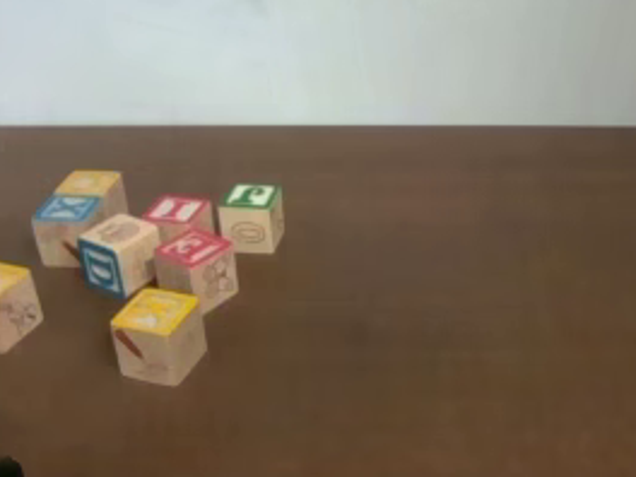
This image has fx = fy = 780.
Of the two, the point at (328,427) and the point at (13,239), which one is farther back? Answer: The point at (13,239)
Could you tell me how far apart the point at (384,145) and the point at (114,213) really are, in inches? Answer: 8.4 inches
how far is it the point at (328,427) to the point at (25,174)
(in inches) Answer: 13.3 inches
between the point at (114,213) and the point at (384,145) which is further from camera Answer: The point at (384,145)
